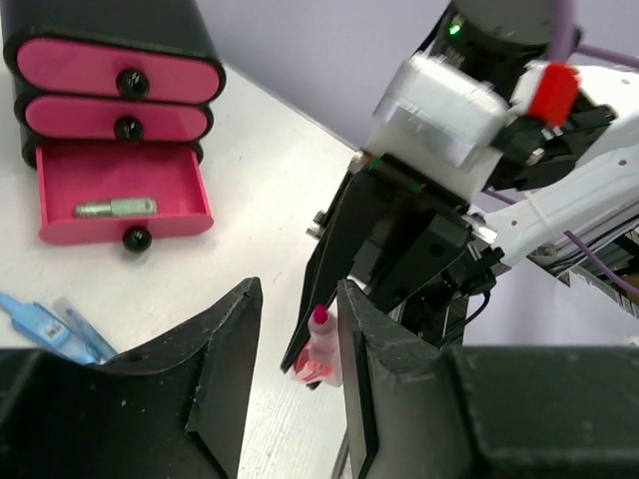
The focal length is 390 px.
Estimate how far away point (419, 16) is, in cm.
61.6
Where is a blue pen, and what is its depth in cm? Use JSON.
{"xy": [32, 319], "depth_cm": 35.4}
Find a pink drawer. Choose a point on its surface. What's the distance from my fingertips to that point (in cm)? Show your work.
Where the fingertips would meet: pixel (297, 287), depth ≈ 14.9 cm
Pink drawer: pixel (54, 115), depth ≈ 38.2 cm
Ahead = object depth - fingertip depth = 38.2 - 14.9 = 23.3 cm
Right of the fingertips ≈ -24.9 cm
Down from the fingertips ≈ -14.3 cm
Straight-line distance = √(ahead² + right² + down²) = √(23.3² + (-24.9)² + (-14.3)²) = 37.0 cm
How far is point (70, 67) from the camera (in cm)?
35.0
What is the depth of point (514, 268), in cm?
75.5
